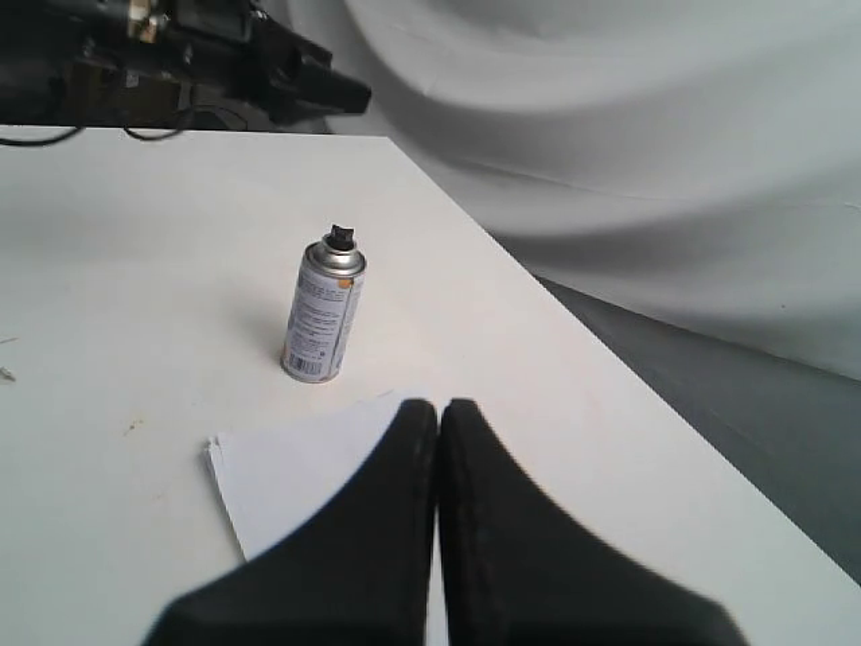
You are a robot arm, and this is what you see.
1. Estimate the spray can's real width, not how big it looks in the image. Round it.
5 centimeters
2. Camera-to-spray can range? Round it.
57 centimeters
